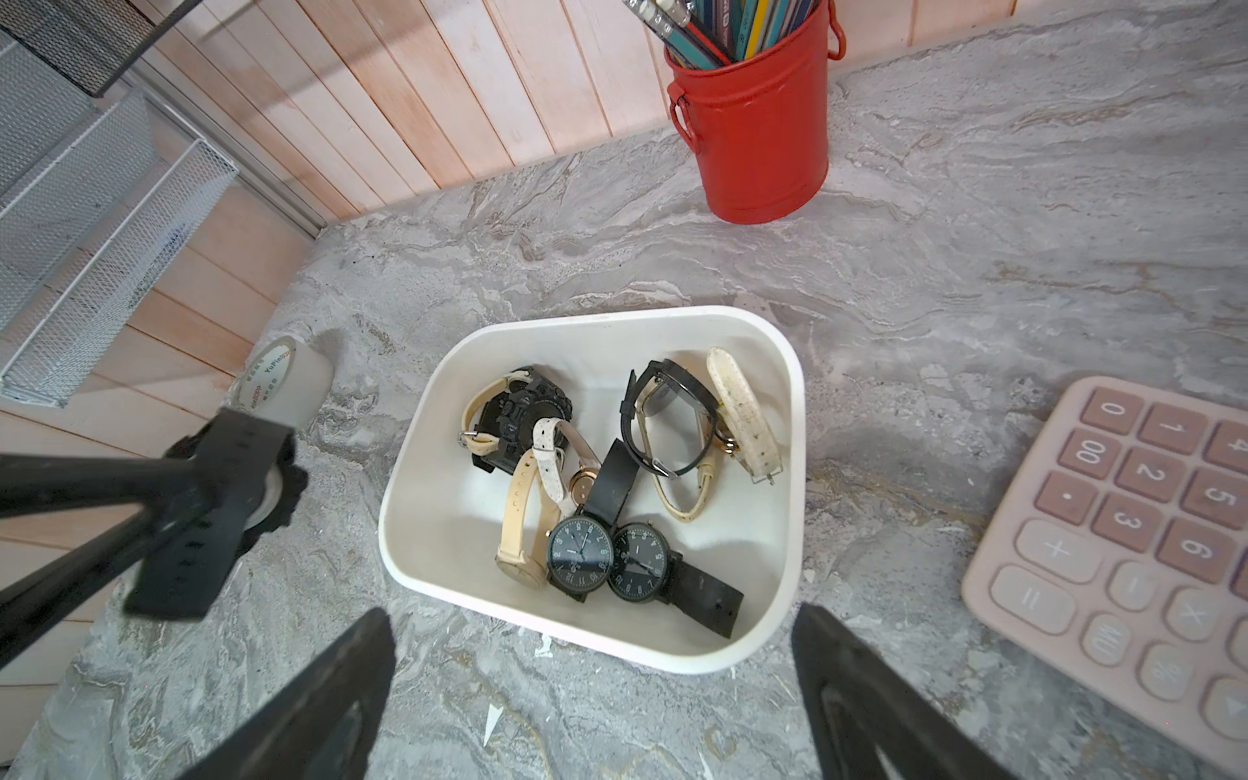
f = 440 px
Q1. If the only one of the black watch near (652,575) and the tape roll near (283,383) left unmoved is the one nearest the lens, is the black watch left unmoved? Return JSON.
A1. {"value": "yes"}

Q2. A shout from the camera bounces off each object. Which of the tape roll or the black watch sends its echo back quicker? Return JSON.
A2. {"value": "the black watch"}

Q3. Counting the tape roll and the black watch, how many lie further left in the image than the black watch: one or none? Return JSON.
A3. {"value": "one"}

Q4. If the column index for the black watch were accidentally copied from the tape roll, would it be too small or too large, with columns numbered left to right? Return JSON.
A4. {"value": "too small"}

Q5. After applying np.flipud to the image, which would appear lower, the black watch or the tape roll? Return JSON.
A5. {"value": "the tape roll"}

